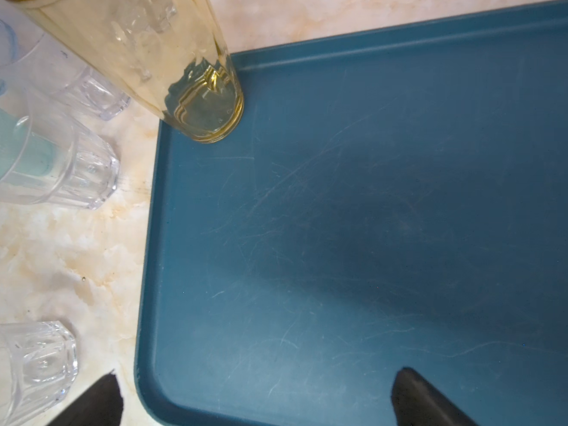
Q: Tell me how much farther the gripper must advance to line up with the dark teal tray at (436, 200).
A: 109 mm.
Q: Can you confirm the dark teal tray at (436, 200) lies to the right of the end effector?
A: Yes.
